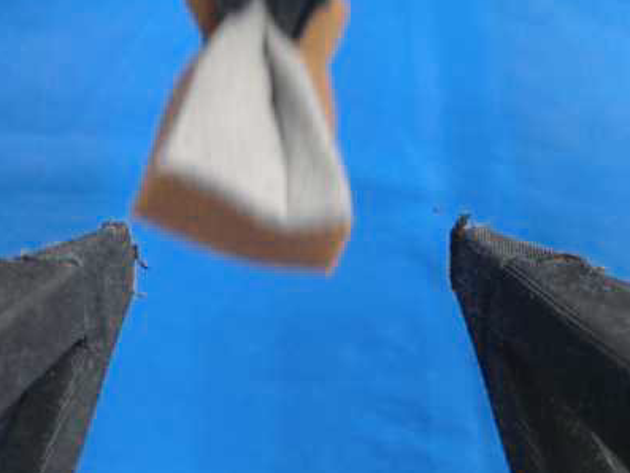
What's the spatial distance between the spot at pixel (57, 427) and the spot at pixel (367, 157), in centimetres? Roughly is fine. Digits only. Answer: 30
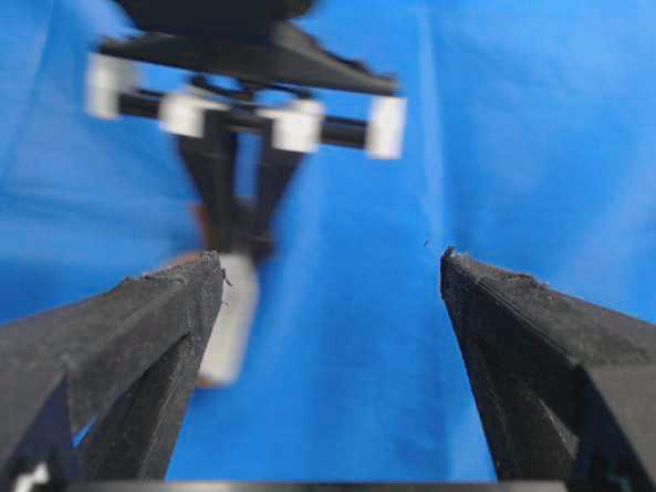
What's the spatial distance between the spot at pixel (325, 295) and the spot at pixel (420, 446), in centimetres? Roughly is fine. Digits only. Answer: 9
